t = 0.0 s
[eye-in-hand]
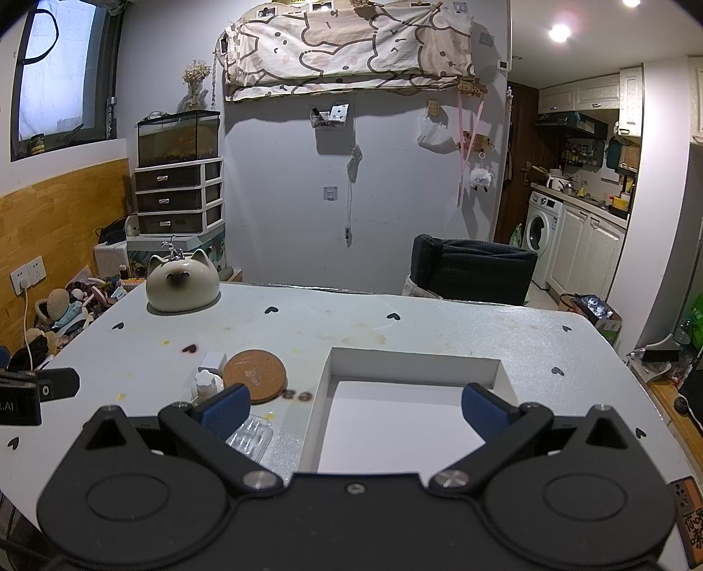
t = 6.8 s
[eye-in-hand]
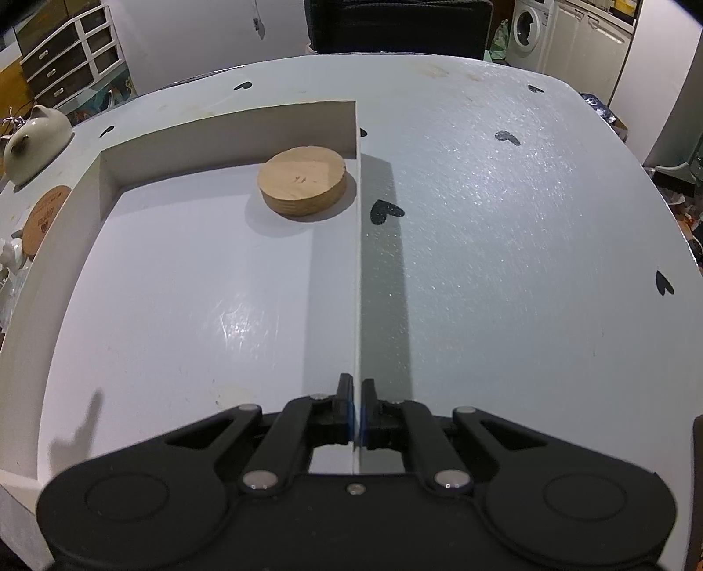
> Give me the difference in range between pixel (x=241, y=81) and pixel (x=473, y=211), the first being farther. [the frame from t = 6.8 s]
5.8 in
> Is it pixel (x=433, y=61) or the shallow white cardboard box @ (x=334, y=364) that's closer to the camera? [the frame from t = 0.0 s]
the shallow white cardboard box @ (x=334, y=364)
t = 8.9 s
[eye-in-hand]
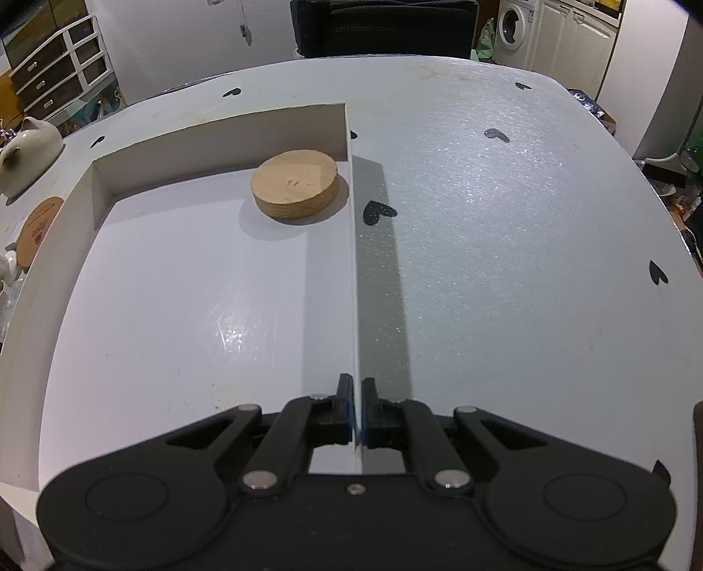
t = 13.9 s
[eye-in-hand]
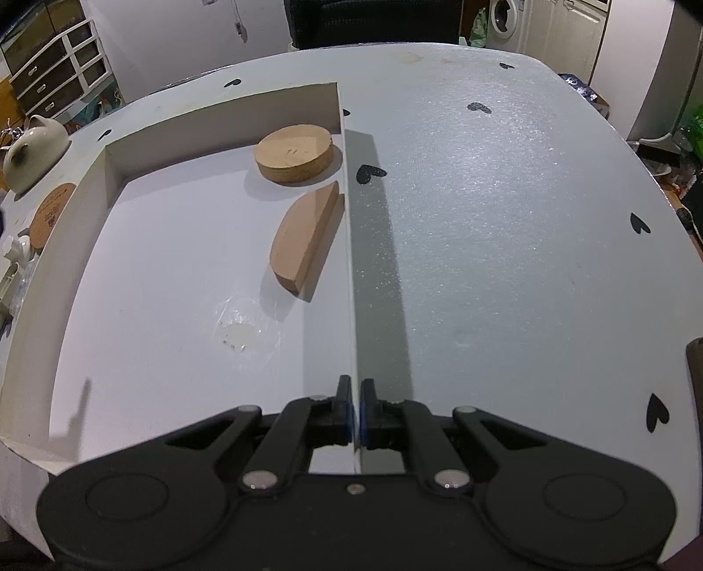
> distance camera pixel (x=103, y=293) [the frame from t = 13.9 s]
8.4 in
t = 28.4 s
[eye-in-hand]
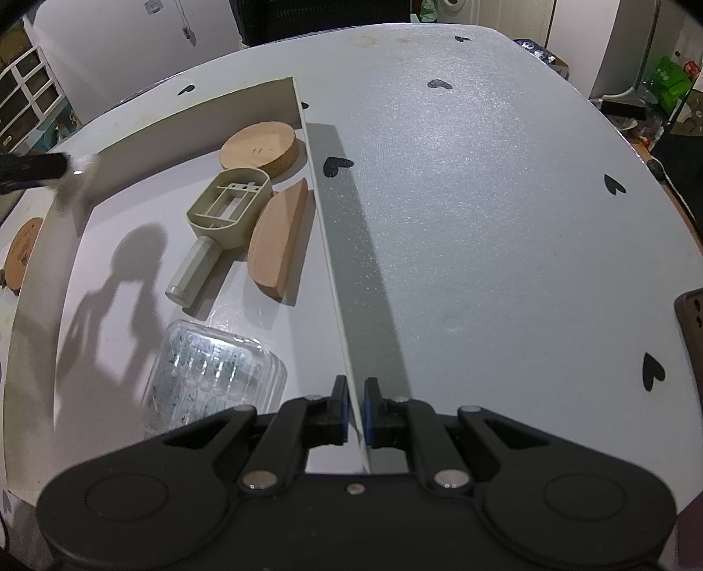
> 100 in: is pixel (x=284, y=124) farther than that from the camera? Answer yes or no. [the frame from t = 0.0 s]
no
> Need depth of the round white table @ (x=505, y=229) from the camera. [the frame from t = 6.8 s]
8.6 in
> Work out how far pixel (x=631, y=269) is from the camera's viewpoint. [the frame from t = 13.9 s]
7.6 in
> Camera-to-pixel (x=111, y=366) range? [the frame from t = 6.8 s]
6.9 in
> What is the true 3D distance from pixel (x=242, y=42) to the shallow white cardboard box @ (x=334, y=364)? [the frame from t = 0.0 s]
50.1 in
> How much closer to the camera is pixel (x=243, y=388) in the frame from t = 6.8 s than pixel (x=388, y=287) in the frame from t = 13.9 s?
1.1 in
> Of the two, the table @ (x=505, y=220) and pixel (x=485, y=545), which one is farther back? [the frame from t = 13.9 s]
the table @ (x=505, y=220)
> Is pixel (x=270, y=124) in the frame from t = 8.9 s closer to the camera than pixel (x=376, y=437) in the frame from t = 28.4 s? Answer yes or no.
no
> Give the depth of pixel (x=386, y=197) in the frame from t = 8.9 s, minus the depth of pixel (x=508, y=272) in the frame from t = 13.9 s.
1.6 in
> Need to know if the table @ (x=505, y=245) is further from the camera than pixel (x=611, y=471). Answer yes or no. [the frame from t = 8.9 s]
yes
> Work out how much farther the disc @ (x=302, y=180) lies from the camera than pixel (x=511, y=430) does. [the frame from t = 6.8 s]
6.0 in
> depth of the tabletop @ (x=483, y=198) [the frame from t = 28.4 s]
8.6 in
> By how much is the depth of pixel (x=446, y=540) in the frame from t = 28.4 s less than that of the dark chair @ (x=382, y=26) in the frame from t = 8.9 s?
16.5 in
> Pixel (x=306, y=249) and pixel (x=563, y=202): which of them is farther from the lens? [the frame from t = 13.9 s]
pixel (x=563, y=202)
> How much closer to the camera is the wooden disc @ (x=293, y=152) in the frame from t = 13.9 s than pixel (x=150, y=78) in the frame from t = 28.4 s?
20.6 in
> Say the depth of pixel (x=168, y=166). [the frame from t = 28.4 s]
10.5 in
